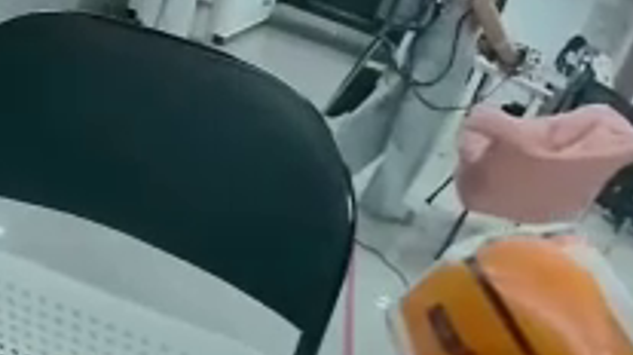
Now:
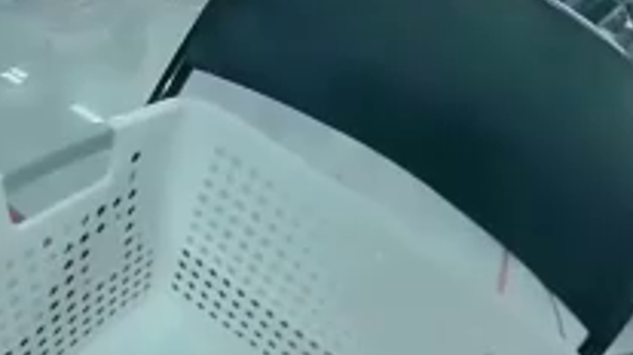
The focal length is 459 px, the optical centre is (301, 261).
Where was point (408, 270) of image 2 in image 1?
[108, 319]
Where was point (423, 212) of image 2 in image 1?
[138, 260]
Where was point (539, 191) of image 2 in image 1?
[223, 216]
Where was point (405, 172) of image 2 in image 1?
[113, 229]
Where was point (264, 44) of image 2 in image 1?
out of view
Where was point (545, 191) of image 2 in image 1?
[228, 214]
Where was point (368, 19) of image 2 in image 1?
[46, 106]
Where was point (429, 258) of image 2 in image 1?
[118, 305]
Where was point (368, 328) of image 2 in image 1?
out of view
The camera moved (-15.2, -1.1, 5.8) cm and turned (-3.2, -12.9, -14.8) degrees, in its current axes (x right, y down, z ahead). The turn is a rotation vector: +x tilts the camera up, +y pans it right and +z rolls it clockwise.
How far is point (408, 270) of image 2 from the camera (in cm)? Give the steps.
Same point in image 1: (108, 319)
Lens distortion: too large to triangulate
Depth by eye ≈ 32.1 cm
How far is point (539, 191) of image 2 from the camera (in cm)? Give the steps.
Same point in image 1: (223, 216)
Lens distortion: too large to triangulate
Depth by eye ≈ 33.8 cm
